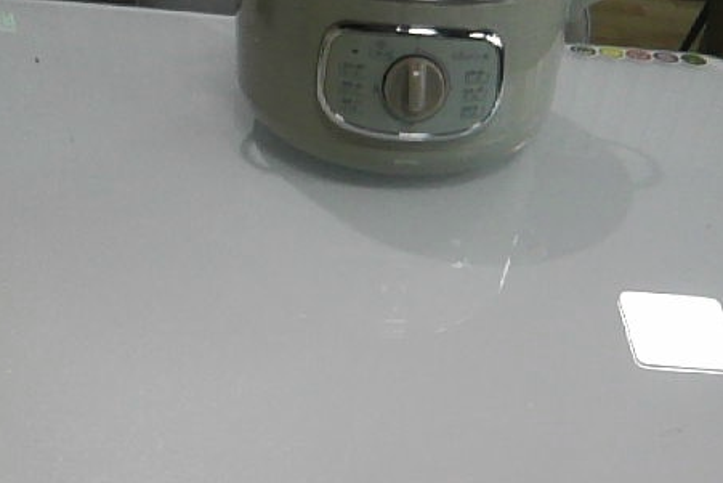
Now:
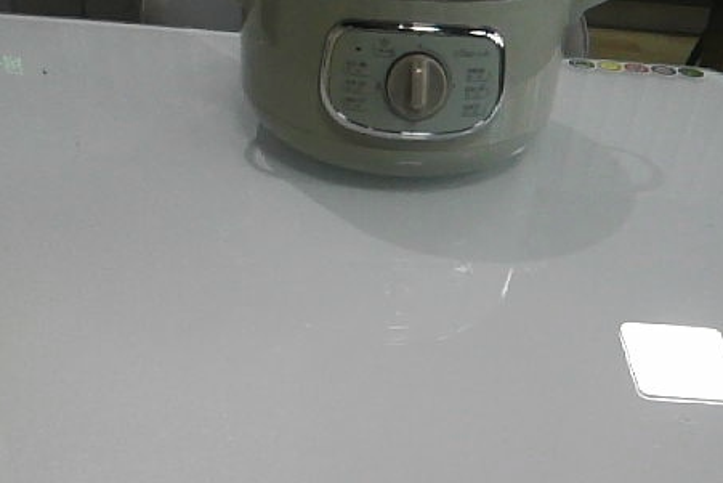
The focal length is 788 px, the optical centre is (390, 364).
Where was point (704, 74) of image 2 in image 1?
[706, 62]
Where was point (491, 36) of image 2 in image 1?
[489, 38]
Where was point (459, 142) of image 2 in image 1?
[457, 142]
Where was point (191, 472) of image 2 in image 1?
out of view
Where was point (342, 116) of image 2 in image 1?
[339, 117]
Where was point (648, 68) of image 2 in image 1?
[650, 55]
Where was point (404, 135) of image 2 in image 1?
[402, 136]
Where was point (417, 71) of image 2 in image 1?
[415, 74]
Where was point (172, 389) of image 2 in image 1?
[169, 401]
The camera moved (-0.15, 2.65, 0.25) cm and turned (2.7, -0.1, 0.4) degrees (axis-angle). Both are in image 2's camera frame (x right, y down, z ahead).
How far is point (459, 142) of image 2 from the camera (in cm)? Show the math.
Same point in image 1: (457, 142)
Lens distortion: small
With the camera's turn undone = (457, 142) rotated by (-2.7, 0.1, -0.4) degrees = (456, 181)
Parallax in y = 181 − 142 = 39 px
Pixels from centre = 181 − 364 = -183 px
Depth = (focal length × move down − pixels from centre × move ahead) / parallax = (788 × 2.65 − (-183) × 0.25) / 39 = (2088.2 − (-45.75)) / 39 = 2133.95 / 39 = 54.7 cm
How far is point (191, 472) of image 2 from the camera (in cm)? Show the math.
Same point in image 1: out of view, so can't triangulate
Estimated depth ≈ 36.8 cm
